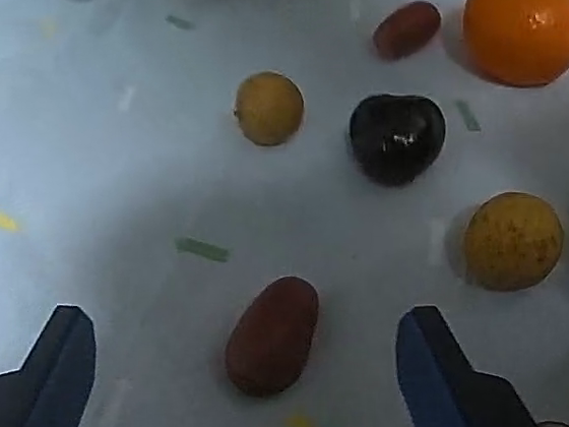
### Give me the width of the reddish-brown oblong fruit at pixel (x=265, y=354), please. No need to be exact.
19 mm

### What is the length of the reddish-brown oblong fruit at pixel (x=265, y=354) at its widest or tallest, whichever is longer?
[A] 32 mm [B] 68 mm
[A]

### Looking at this photo, is the reddish-brown oblong fruit at pixel (x=265, y=354) or the light blue cloth at pixel (x=17, y=142) farther from where the picture was taken?
[A] the light blue cloth [B] the reddish-brown oblong fruit
[A]

